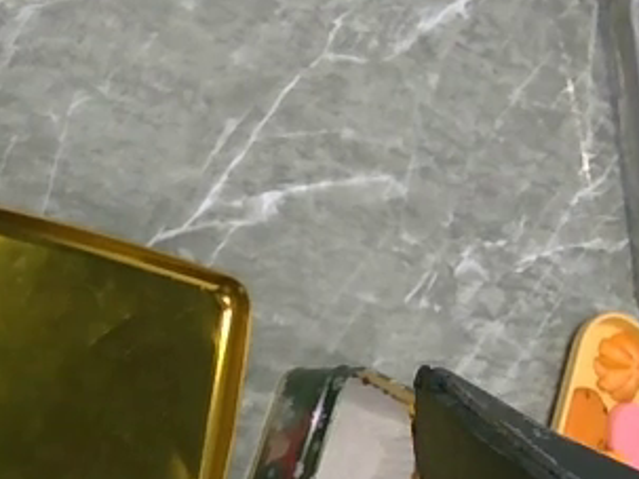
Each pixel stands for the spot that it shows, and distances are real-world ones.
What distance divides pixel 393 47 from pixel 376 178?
8.1 centimetres

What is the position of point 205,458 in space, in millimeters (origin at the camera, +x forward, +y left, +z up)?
(388, 55, -105)

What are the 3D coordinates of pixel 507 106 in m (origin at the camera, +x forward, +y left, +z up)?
(0.539, -0.115, 0.082)

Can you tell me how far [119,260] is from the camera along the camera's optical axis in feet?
1.252

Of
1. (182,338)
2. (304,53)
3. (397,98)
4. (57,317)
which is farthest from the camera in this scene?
(397,98)

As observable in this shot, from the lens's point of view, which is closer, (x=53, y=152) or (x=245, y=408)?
(x=53, y=152)

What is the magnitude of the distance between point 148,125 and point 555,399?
300mm

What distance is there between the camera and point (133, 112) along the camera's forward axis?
1.313 ft

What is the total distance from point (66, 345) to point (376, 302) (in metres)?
0.176

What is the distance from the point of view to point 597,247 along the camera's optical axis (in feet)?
1.854

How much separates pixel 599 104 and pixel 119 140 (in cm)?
34.6

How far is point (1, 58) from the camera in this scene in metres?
0.368

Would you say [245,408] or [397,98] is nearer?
[245,408]

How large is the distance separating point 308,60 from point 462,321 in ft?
0.571

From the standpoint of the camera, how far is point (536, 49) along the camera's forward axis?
1.845 ft

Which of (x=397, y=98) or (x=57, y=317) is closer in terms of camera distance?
(x=57, y=317)

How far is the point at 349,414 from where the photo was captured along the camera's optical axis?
0.420 metres

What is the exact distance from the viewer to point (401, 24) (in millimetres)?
503

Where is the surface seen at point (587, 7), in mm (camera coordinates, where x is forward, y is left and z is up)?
(596, -179, 157)

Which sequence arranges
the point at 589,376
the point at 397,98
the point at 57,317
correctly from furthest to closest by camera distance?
the point at 589,376 → the point at 397,98 → the point at 57,317

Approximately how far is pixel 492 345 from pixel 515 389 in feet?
0.103

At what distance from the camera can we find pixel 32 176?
368mm

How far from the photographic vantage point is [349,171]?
46.5 centimetres
